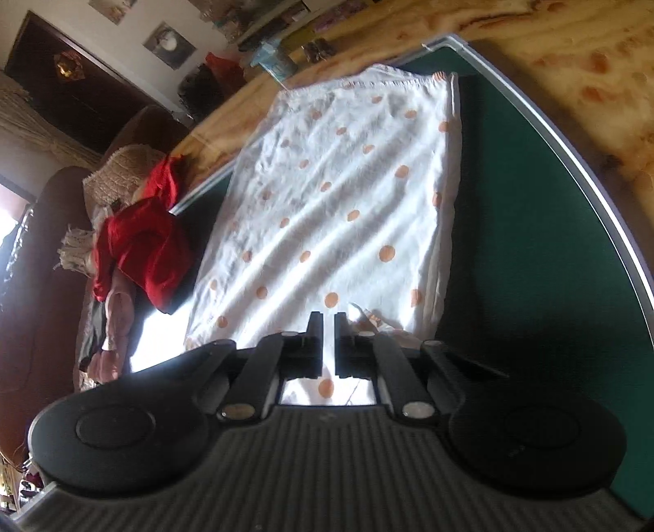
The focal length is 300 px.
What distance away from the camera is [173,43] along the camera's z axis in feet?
5.062

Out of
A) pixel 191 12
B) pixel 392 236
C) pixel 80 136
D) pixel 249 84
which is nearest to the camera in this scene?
pixel 392 236

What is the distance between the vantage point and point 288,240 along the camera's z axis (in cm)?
29.0

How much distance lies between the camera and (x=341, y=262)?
0.251 meters

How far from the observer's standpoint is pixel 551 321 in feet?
0.489

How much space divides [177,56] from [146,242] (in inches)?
79.15

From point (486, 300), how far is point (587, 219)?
0.095 meters

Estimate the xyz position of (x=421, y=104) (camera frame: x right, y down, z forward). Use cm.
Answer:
(9.2, -14.8, 26.9)

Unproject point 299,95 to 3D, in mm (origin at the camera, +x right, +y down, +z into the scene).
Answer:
(-45, -244, 427)

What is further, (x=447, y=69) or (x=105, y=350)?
(x=105, y=350)

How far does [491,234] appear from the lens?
19.2 cm

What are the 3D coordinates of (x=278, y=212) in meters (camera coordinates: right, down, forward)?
(-0.054, -0.043, 0.319)

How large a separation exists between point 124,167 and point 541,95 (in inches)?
59.08

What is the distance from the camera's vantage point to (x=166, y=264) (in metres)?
0.377

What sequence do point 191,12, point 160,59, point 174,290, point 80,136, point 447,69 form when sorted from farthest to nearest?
point 80,136
point 160,59
point 191,12
point 174,290
point 447,69

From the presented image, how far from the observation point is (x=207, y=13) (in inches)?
52.71

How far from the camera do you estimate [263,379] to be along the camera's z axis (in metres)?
0.069

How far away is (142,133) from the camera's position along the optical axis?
1230 mm

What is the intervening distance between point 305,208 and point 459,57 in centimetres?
24.7

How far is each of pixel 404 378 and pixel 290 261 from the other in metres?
0.223

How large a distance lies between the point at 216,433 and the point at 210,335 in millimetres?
273

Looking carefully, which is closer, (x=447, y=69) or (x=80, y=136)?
(x=447, y=69)

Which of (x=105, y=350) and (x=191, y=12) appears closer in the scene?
(x=105, y=350)
